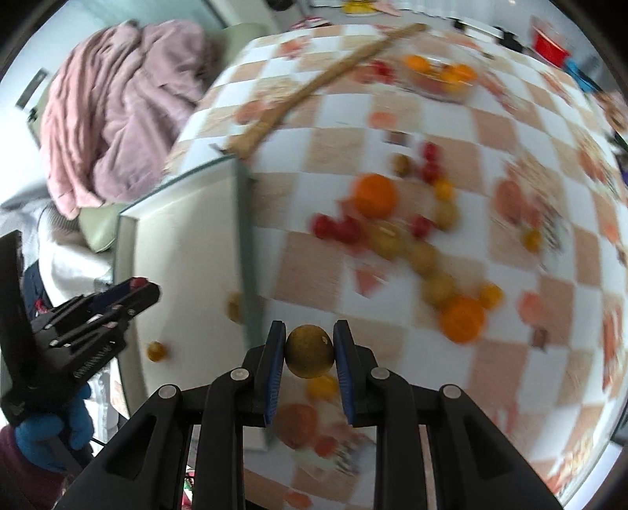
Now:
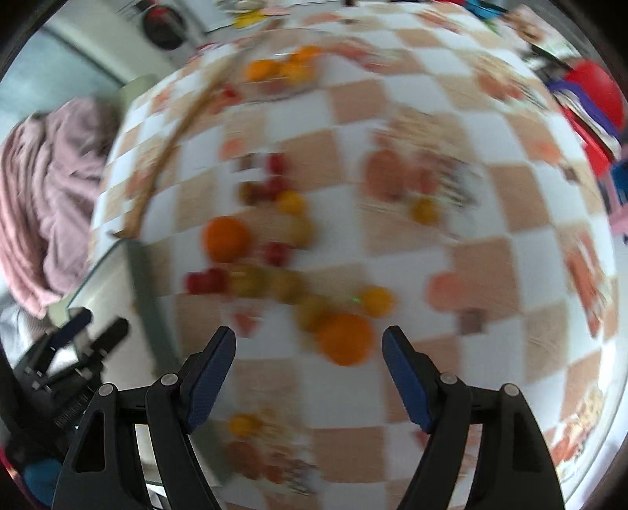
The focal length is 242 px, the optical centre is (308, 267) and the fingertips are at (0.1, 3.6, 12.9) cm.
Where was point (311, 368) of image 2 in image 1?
[417, 341]
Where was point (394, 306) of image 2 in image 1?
[499, 305]
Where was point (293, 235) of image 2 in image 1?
[438, 218]
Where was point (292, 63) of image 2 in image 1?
[448, 73]
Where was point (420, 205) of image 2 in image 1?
[530, 235]
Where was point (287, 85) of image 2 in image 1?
[442, 90]
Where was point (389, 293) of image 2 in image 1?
[503, 292]
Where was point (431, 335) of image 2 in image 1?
[514, 339]
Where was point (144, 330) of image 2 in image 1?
[238, 253]
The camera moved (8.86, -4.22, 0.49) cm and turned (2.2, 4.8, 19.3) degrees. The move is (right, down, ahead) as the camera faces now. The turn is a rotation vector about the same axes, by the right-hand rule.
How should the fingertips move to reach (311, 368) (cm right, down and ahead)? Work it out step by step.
Same point in image 1: (417, 341)
Lens distortion: too large to triangulate
Depth by eye ≈ 17.7 cm
Right of the camera ≈ 0.3 cm
Down from the camera ≈ 7.9 cm
From the fingertips = (right, down, depth) − fingertips = (0.3, 7.9, 17.7) − (0.1, 3.6, 12.9) = (0.2, 4.3, 4.8) cm
Is that point where the fingertips would close? no
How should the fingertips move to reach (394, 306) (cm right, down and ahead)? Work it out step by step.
Same point in image 1: (499, 305)
Lens distortion: too large to triangulate
Depth by eye ≈ 16.8 cm
Right of the camera ≈ 6.3 cm
Down from the camera ≈ 2.8 cm
From the fingertips = (right, down, depth) − fingertips = (6.3, 2.8, 16.8) − (0.1, 3.6, 12.9) = (6.2, -0.8, 3.9) cm
Is that point where the fingertips would close? no
